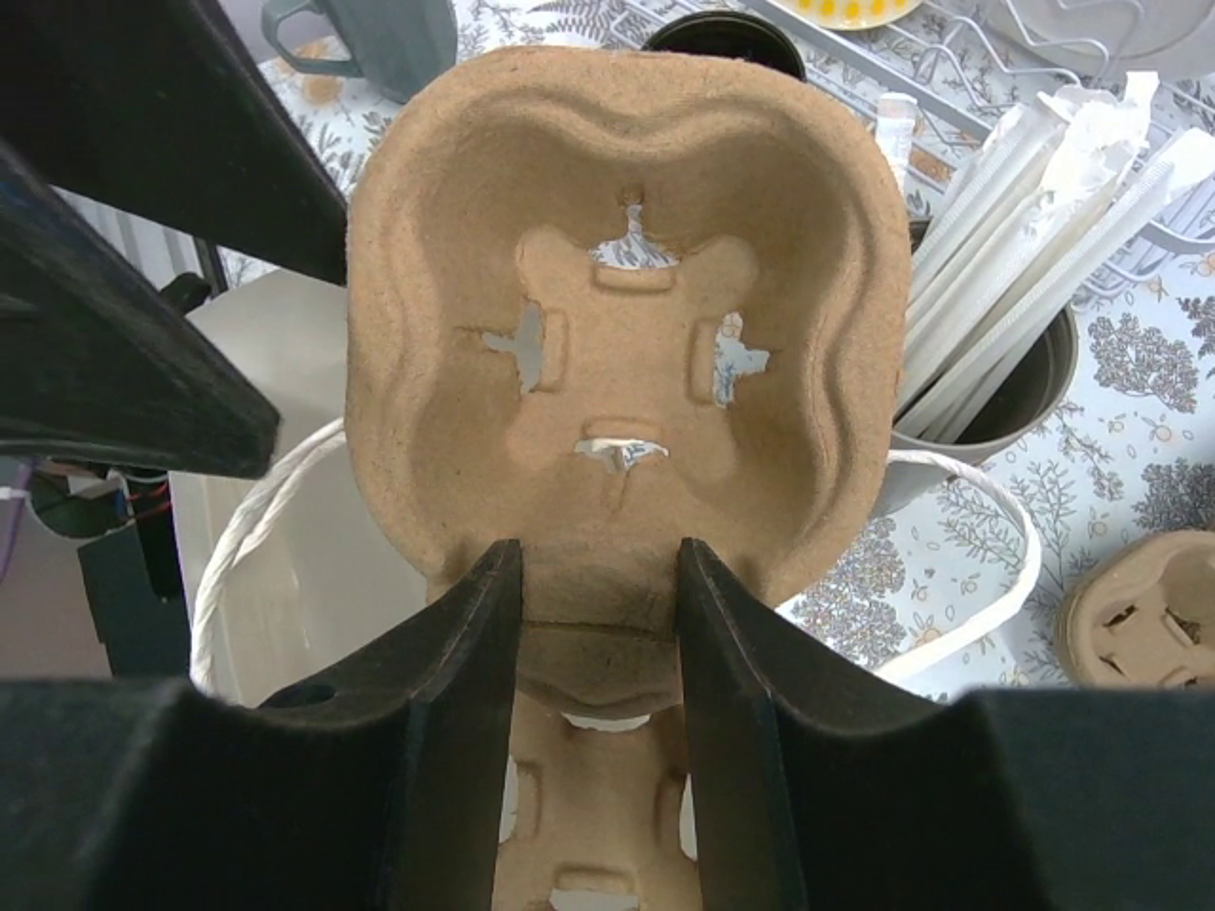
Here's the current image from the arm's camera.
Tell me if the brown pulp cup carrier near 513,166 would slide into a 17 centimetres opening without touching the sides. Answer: Yes.
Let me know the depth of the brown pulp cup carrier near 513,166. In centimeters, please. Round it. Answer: 15
